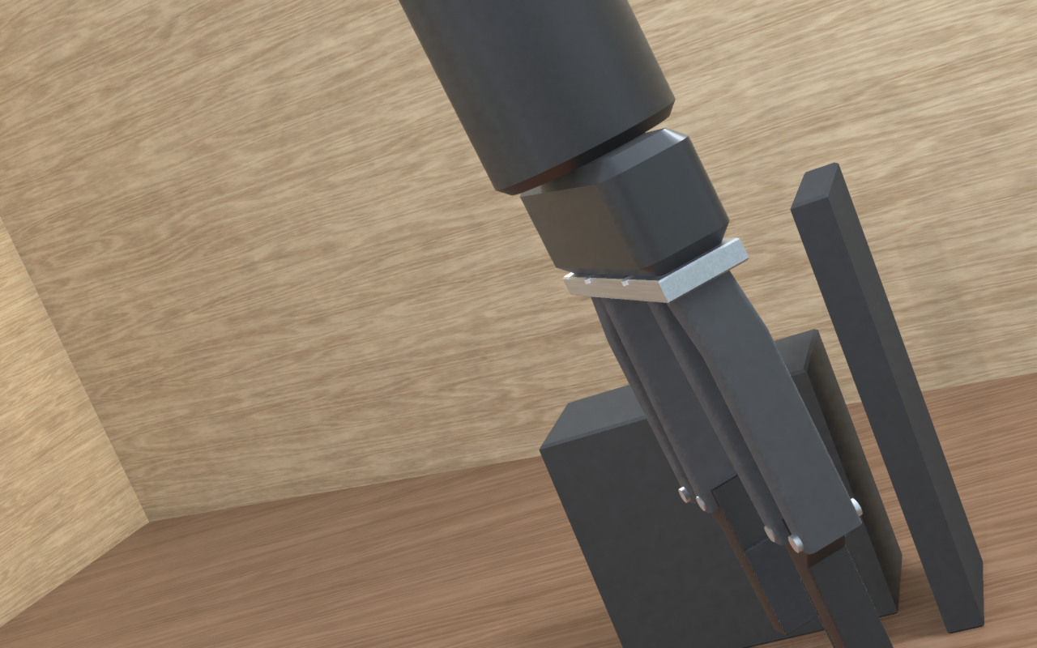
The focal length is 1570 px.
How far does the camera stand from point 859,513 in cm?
38.1

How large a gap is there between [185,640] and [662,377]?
2946mm

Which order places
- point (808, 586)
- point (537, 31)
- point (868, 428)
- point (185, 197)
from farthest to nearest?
1. point (185, 197)
2. point (868, 428)
3. point (808, 586)
4. point (537, 31)

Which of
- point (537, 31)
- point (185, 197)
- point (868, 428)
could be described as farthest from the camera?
point (185, 197)

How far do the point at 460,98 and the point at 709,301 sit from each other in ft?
0.26

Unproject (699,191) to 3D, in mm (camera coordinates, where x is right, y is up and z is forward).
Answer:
(42, 31, 367)

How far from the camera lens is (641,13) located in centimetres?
288.9

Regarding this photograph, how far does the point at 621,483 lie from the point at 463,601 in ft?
2.38

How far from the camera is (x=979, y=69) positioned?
8.554ft

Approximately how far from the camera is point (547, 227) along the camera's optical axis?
1.408ft

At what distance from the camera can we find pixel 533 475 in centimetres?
333.4

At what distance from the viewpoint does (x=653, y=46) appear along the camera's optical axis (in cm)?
290.4

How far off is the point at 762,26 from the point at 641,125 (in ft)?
8.11

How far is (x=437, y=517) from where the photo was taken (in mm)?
3326

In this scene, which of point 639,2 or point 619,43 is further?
point 639,2

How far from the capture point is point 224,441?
13.046 feet

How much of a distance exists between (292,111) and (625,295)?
3.10 metres

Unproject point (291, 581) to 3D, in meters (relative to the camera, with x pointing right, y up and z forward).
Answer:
(-0.479, -0.542, 3.309)

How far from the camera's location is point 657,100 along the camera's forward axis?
1.272ft

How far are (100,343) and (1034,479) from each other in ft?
8.29

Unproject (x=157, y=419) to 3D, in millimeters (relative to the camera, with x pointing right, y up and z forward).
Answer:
(-937, -249, 4078)

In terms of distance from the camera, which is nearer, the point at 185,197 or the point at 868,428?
the point at 868,428

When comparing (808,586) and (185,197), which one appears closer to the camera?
(808,586)
